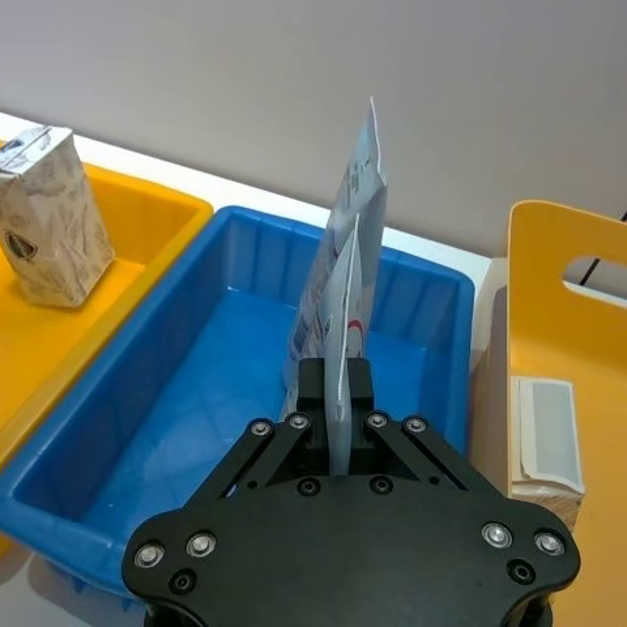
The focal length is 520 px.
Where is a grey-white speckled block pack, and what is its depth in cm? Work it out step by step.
Position in the image: (42, 216)
Opposite edges: (10, 140), (89, 292)
Apparent span = √((89 − 10)² + (292 − 140)²) = 171 px
Real span ≈ 10.4 cm
Depth = focal length × real span ÷ apparent span = 520 × 10.4 ÷ 171 = 31.6 cm
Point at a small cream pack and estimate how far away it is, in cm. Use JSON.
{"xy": [546, 433], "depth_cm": 21.1}
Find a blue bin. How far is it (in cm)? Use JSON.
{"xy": [199, 393], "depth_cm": 31.5}
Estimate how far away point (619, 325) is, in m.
0.374
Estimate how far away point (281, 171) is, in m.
0.514
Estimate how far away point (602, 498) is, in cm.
31.4
